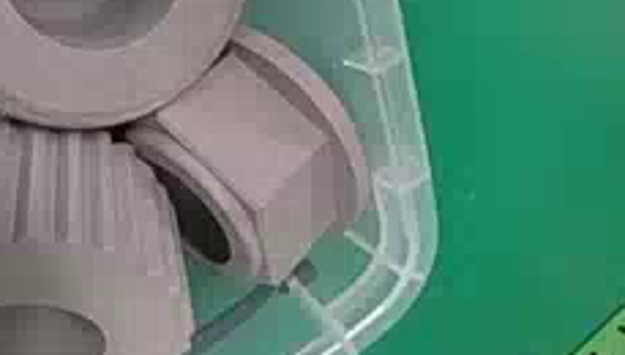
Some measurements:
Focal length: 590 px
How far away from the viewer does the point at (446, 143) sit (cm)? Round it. 44 centimeters
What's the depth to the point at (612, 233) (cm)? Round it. 64 centimeters
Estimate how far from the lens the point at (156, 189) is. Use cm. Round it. 19 centimeters
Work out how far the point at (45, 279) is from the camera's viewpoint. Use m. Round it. 0.15 meters
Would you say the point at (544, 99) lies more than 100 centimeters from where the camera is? No
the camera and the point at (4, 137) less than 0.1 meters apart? No
